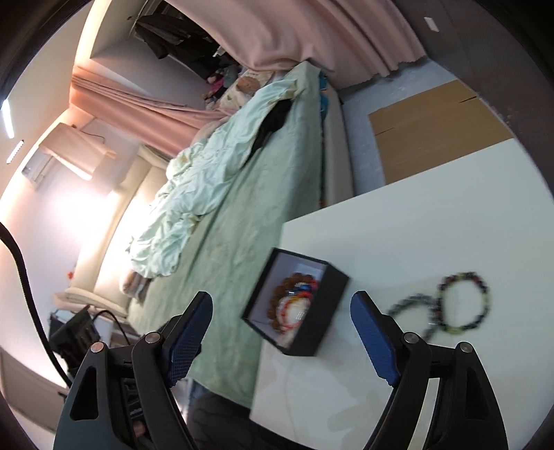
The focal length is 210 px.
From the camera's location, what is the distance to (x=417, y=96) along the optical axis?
82.0 cm

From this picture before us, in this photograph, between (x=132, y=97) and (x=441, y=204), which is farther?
(x=132, y=97)

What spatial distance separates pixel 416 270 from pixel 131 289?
150.0 centimetres

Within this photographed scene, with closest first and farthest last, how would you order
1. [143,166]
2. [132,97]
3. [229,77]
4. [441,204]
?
[441,204]
[132,97]
[229,77]
[143,166]

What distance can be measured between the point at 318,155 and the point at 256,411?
66.8 centimetres

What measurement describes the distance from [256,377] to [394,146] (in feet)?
3.371

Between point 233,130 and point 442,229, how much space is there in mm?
1124

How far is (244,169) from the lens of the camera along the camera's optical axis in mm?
728

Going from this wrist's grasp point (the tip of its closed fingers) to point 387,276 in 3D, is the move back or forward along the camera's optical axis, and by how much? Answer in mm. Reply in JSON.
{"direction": "forward", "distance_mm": 95}

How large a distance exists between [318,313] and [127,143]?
2801 mm

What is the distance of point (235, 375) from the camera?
316 millimetres

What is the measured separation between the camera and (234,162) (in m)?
0.733

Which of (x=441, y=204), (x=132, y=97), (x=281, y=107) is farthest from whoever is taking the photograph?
(x=132, y=97)

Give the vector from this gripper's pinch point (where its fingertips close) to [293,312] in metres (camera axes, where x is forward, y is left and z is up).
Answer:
(0.132, -0.016, -0.058)

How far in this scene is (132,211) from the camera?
1.827 metres

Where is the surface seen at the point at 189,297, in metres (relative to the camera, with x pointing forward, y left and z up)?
(0.584, 0.270, -0.176)

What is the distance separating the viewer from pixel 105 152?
1608 millimetres

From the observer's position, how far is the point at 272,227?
443mm

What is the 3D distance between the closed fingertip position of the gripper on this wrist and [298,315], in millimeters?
138

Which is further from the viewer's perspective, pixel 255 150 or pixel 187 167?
pixel 187 167

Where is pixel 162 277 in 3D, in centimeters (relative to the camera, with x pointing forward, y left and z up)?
(95.3, 59.1, -19.9)

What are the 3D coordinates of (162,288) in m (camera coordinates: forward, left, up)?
(0.880, 0.553, -0.235)

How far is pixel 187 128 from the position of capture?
1.768 m

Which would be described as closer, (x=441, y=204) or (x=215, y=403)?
(x=441, y=204)

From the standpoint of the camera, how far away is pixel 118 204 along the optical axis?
1.730 m

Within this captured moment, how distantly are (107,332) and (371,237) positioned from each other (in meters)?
1.980

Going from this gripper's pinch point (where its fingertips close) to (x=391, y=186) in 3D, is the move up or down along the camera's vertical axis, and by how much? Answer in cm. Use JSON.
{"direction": "up", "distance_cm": 11.2}
